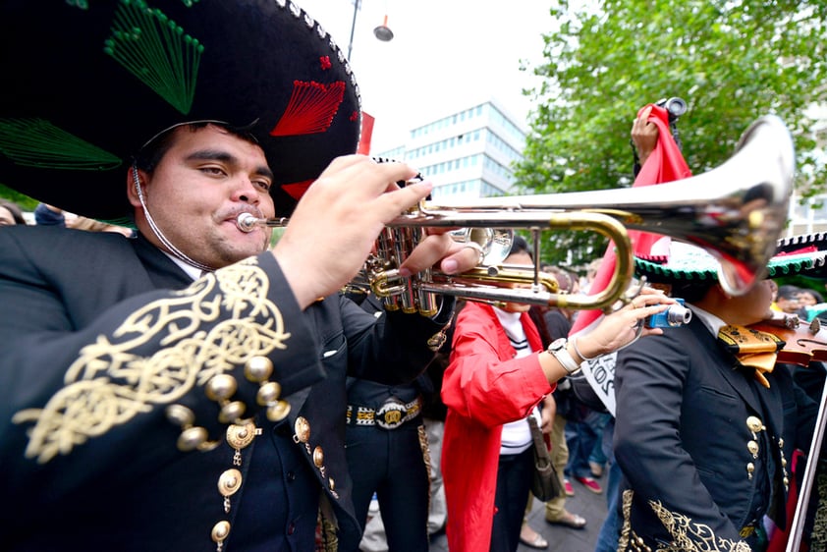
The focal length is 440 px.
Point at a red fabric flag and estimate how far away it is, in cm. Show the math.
Location: (647, 175)
Endpoints: (573, 334), (667, 112)
Size in the image = √((667 − 573)² + (334 − 112)²) = 241 px
Real size ≈ 79.5 cm
Depth = focal length × real size / size in the image = 440 × 79.5 / 241 = 145.1 cm
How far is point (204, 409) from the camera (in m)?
0.479
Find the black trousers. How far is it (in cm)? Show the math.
Location: (392, 481)
Endpoints: (376, 425), (412, 551)
Size in the image = √((412 − 376)² + (551 − 425)²) = 131 px
Real size ≈ 37.5 cm
Depth = focal length × real size / size in the image = 440 × 37.5 / 131 = 126.0 cm
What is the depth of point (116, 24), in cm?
66.7
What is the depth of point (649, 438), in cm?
94.4
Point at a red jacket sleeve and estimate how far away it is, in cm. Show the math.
Location: (491, 370)
Endpoints: (469, 303), (508, 421)
Size in the image = √((508 − 469)² + (421 − 303)²) = 124 px
Real size ≈ 30.2 cm
Depth = focal length × real size / size in the image = 440 × 30.2 / 124 = 107.2 cm
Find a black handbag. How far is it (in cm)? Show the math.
Location: (543, 468)
Endpoints: (532, 414), (550, 499)
Size in the image = √((550 − 532)² + (499 − 414)²) = 87 px
Real size ≈ 26.5 cm
Depth = focal length × real size / size in the image = 440 × 26.5 / 87 = 134.0 cm
